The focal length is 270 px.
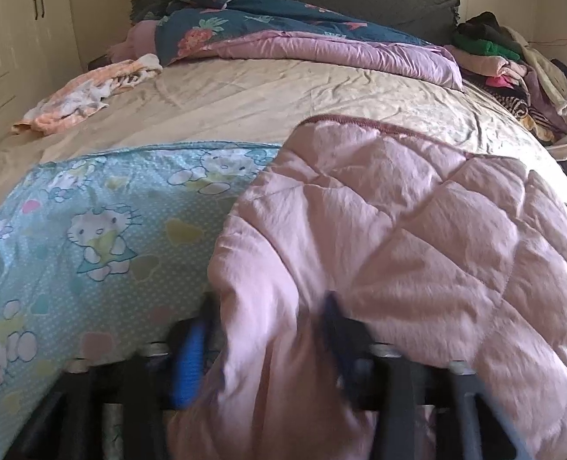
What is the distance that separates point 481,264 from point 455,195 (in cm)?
5.6

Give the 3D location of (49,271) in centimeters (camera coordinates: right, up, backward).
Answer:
(-24.2, -4.3, -19.8)

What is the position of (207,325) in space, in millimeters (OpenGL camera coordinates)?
(-27, -34, -88)

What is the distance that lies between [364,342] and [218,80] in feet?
2.338

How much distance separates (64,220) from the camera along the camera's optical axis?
0.812ft

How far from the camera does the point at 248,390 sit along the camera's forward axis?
0.078 metres

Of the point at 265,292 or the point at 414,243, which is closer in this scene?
the point at 265,292

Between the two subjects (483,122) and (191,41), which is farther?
(191,41)

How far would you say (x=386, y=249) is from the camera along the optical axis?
129 mm

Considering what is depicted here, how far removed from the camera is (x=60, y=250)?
0.713 ft

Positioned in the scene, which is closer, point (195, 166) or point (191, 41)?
point (195, 166)

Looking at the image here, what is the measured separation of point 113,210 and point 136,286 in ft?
0.380

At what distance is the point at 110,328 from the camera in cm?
17.0

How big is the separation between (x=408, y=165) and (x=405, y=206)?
0.044m

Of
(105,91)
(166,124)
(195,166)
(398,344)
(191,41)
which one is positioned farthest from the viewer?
(191,41)

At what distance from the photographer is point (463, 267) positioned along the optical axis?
0.367ft

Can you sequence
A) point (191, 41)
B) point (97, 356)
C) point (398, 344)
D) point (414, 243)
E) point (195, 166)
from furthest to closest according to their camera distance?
point (191, 41) → point (195, 166) → point (97, 356) → point (414, 243) → point (398, 344)

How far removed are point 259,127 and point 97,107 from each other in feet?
1.590

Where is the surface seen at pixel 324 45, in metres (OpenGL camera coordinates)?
(0.150, 0.640, -0.766)

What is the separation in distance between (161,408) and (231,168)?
0.288 meters

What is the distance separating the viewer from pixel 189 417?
0.072 m

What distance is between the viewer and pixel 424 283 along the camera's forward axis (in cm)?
10.8

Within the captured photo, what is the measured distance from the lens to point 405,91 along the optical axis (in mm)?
641
